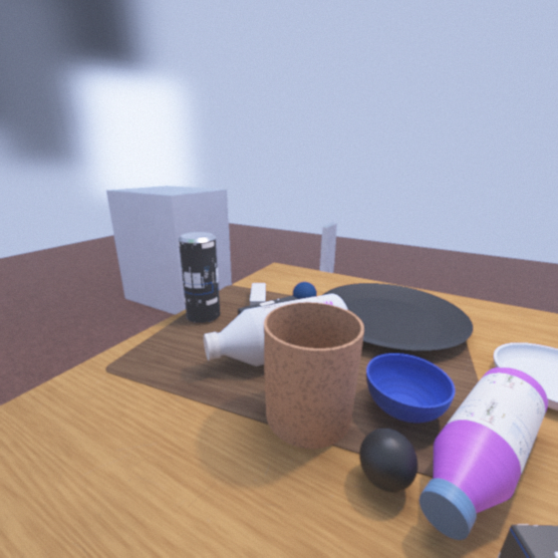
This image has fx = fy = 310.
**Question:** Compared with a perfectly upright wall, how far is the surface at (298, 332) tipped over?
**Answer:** 1 deg

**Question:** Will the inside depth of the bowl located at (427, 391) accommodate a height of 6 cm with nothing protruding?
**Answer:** nope

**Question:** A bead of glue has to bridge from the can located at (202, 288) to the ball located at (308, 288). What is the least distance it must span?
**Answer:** 12 cm

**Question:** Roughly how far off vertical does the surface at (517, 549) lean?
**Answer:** 0 deg

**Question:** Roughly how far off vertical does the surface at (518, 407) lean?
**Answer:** 66 deg

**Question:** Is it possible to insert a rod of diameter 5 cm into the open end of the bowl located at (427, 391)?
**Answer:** yep

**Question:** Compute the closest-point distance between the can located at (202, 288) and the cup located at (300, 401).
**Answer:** 18 cm

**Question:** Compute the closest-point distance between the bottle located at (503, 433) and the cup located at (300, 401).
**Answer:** 7 cm

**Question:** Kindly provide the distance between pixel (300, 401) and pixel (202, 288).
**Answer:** 25 cm

